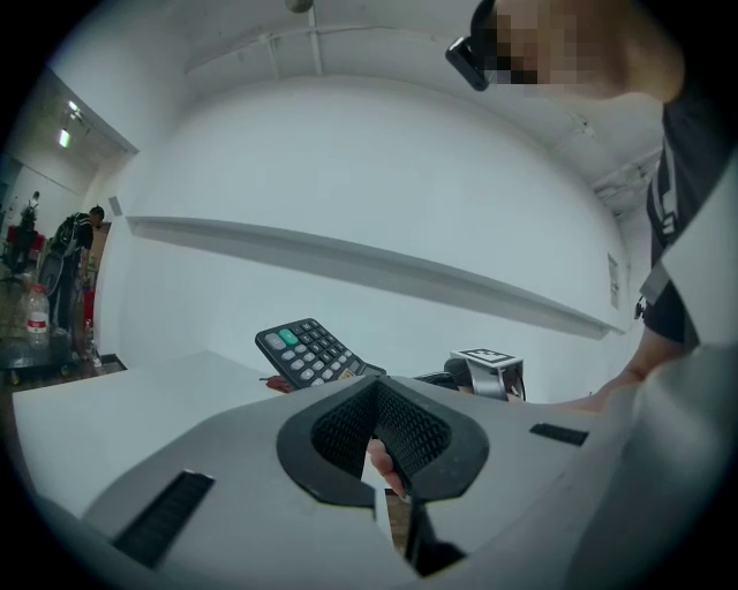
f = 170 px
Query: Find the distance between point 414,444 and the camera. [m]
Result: 0.068
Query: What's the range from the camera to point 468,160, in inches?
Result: 24.6
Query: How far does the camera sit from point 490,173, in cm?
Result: 62.6
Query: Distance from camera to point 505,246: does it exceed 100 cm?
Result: No
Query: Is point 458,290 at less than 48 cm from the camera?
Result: No
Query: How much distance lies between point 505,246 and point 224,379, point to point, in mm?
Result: 1430
